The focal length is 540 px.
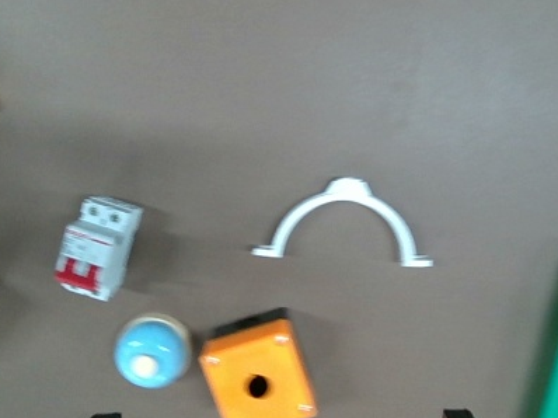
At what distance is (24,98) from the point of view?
47.1 centimetres

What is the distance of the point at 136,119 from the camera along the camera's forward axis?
47.0cm

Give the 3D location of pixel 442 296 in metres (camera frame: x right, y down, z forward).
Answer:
(0.150, 0.081, 0.487)

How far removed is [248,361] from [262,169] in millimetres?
162

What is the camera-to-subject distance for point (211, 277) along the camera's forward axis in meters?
0.492

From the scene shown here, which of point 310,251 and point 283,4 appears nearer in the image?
point 283,4

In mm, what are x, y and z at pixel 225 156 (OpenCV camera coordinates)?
(-46, -45, 473)

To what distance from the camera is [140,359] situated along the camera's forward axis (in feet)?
1.526

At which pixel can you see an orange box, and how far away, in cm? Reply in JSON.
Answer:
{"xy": [258, 378], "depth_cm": 45.1}

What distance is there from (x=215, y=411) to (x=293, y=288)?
143 mm

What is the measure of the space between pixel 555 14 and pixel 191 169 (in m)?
0.335

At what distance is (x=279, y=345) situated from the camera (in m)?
0.434

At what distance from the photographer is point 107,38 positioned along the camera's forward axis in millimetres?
459

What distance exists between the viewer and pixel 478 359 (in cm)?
49.6

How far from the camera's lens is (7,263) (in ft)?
1.630

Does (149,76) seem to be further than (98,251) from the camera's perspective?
Yes

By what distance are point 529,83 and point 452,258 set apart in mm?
166

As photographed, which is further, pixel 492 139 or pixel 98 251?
pixel 492 139
